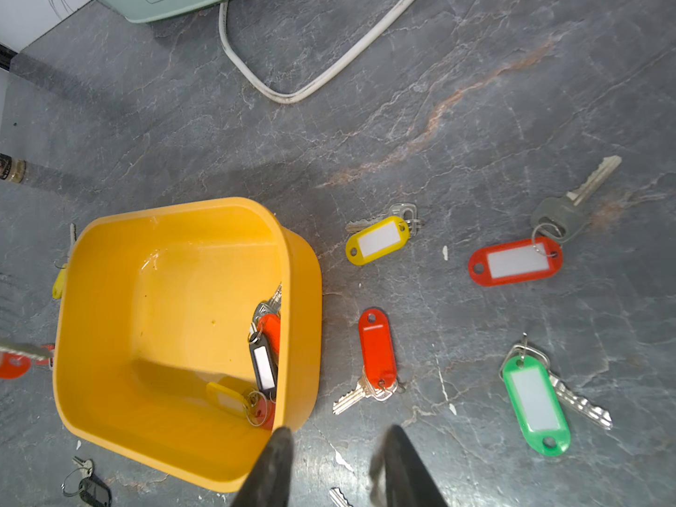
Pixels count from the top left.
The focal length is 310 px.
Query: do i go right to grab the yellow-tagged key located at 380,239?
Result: Yep
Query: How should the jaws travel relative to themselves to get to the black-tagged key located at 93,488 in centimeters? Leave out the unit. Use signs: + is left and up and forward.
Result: +25.9, -26.4, +12.7
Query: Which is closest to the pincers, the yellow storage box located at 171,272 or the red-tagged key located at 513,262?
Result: red-tagged key
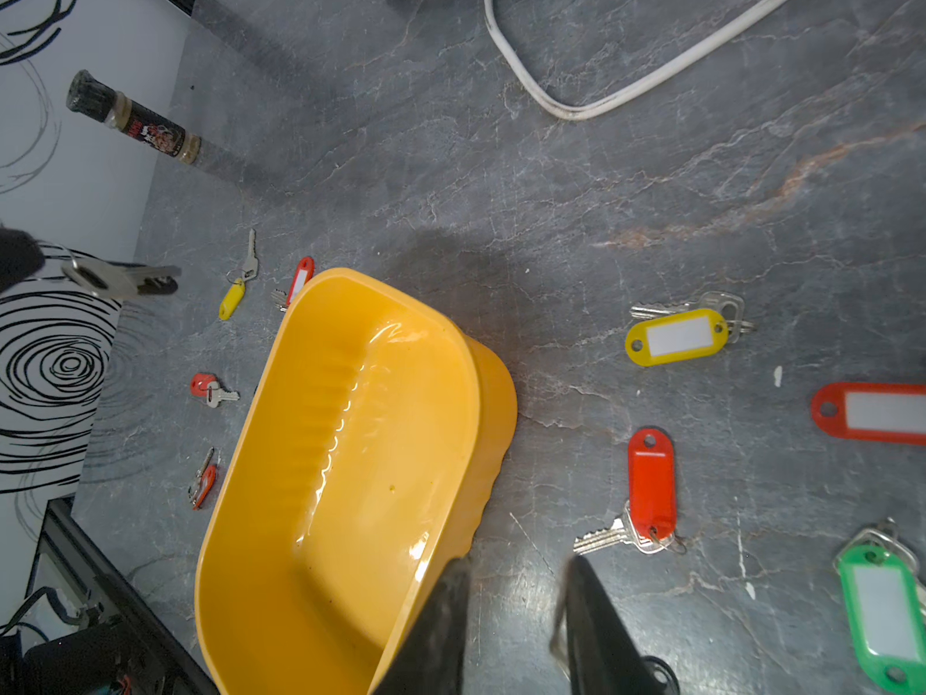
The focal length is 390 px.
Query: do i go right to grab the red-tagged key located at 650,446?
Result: Yep
